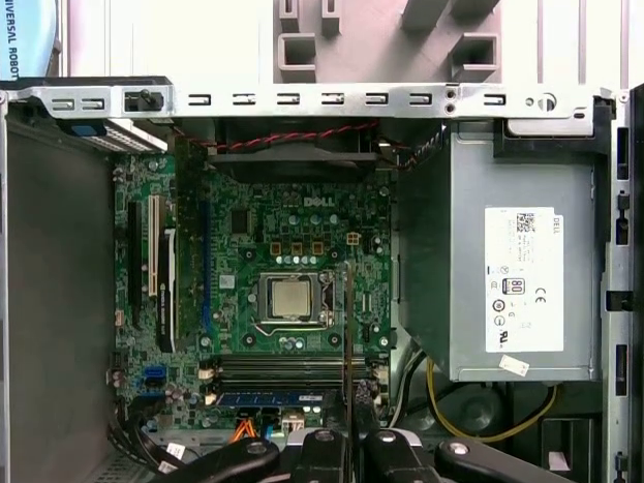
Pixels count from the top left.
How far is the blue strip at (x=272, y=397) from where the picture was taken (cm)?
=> 34.3cm.
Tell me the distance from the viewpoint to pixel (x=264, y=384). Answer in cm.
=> 35.4cm.
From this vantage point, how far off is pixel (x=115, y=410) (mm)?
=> 349mm.
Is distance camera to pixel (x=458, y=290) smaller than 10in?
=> Yes.
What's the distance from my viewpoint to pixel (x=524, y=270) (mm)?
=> 219mm.
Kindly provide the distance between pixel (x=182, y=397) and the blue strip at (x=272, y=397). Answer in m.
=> 0.082m.
